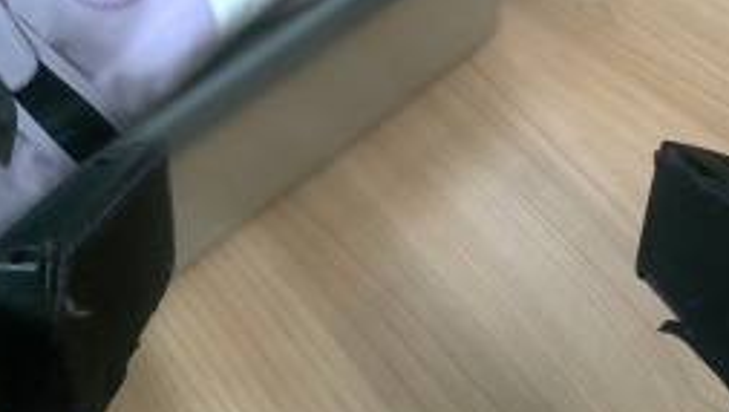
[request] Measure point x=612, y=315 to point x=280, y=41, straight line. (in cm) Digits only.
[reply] 14.3
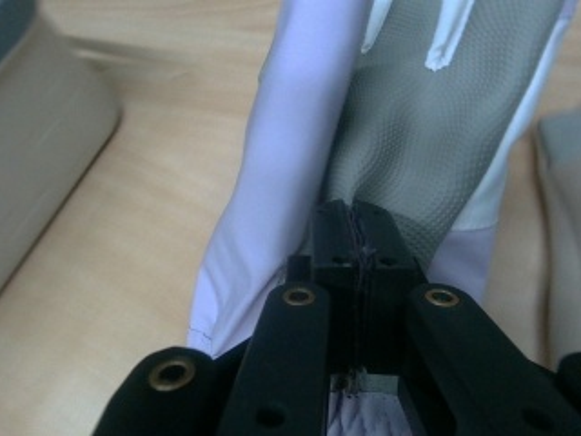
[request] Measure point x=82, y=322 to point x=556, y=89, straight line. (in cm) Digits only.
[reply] 25.3
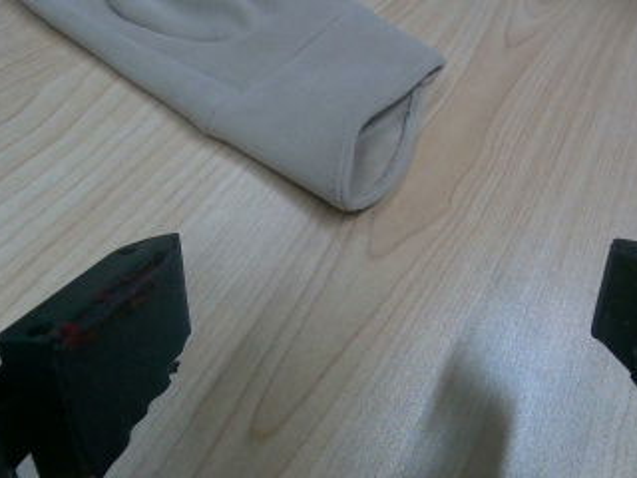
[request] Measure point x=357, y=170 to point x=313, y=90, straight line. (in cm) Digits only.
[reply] 3.9
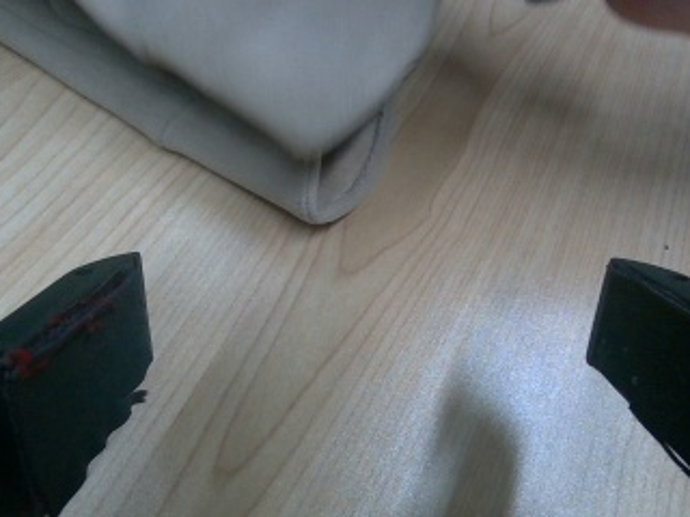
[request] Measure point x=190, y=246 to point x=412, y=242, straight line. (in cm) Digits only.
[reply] 6.3
